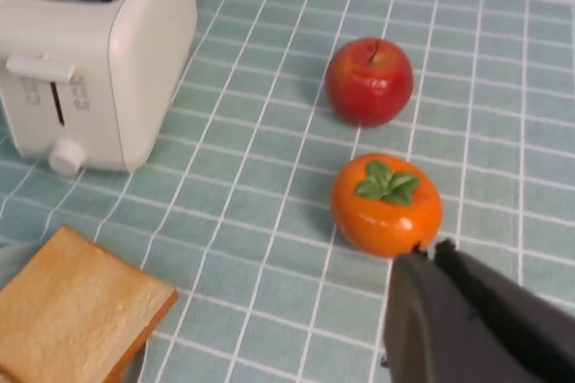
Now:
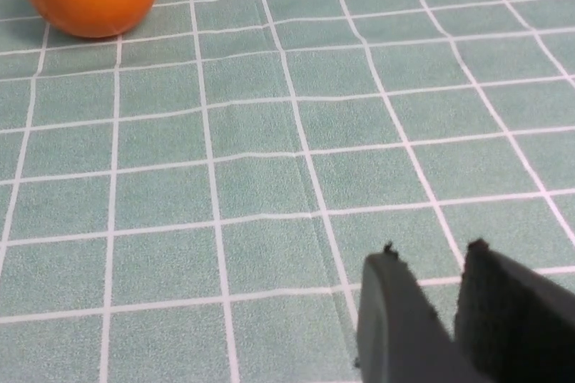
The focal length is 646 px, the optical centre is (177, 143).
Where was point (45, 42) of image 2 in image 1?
[332, 238]
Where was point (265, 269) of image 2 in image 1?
out of view
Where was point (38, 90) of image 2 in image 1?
[323, 294]
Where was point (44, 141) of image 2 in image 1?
[321, 347]
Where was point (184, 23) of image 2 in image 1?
hidden
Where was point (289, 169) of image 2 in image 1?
out of view
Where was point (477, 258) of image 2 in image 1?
on the gripper
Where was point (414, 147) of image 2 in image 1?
out of view
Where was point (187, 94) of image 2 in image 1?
hidden
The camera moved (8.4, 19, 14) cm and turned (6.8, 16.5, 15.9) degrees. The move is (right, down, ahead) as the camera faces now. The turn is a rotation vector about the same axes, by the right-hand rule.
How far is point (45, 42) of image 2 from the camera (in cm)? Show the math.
Same point in image 1: (332, 238)
Lens distortion: small
Without the rotation = (332, 238) rotated by (-6.8, -16.5, -15.9) degrees = (177, 293)
Parallax in y = 293 - 42 = 251 px
Pixels from centre = 293 - 143 = 150 px
Depth = (focal length * move down - pixels from centre * move ahead) / parallax = (646 * 19 - 150 * 14) / 251 = (12274 - 2100) / 251 = 10174 / 251 = 40.5 cm
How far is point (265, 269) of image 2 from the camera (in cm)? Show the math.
Same point in image 1: out of view, so can't triangulate
Depth: about 26.4 cm
